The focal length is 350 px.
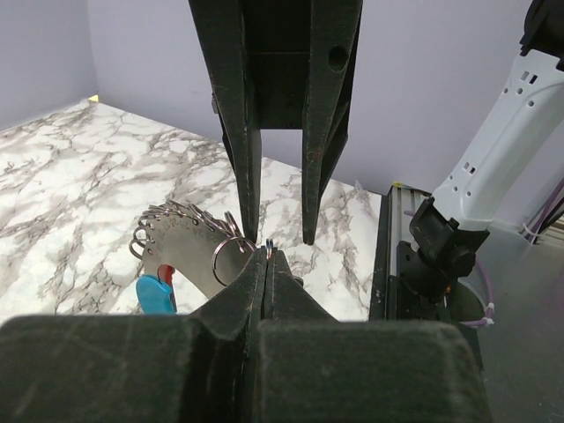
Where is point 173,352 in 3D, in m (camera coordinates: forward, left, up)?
(0.033, 0.011, -0.013)

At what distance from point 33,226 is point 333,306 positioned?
425 millimetres

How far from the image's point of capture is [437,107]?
2.174 feet

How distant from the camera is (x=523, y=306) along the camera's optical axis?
54.6 cm

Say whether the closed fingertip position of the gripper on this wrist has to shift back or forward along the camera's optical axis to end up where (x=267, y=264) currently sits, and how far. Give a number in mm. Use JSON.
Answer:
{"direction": "back", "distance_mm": 25}

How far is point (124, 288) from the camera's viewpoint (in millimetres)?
422

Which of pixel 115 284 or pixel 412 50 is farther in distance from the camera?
pixel 412 50

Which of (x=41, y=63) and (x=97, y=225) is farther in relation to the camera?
(x=41, y=63)

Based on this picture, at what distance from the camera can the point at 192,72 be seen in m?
0.760

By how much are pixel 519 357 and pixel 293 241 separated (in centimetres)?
35.4

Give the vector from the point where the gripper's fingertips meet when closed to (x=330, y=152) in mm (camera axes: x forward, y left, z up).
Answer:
(45, -32, 54)

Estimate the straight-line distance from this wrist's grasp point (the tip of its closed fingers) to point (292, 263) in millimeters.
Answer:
373

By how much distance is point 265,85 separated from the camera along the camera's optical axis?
182 millimetres

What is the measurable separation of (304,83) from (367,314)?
371 millimetres

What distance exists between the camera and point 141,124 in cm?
75.8

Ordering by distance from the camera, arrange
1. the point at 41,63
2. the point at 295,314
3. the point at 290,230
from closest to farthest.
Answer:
the point at 295,314, the point at 290,230, the point at 41,63

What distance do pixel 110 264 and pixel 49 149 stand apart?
1.046 ft

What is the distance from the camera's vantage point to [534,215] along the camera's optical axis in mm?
700

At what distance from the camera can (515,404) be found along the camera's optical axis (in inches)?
16.06

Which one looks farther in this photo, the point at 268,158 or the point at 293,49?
the point at 268,158

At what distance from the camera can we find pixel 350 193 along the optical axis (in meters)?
0.713

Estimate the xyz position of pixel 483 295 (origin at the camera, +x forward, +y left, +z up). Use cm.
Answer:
(55.0, -32.0, -12.8)

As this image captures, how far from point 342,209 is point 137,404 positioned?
2.119 feet

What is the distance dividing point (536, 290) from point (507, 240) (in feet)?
0.438

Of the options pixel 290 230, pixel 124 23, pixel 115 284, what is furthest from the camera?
pixel 124 23

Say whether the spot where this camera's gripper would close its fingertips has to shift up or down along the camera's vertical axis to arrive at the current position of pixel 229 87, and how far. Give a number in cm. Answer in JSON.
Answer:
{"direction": "up", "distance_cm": 7.3}

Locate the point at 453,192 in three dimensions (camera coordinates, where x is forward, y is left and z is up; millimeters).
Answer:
(421, -207, 28)
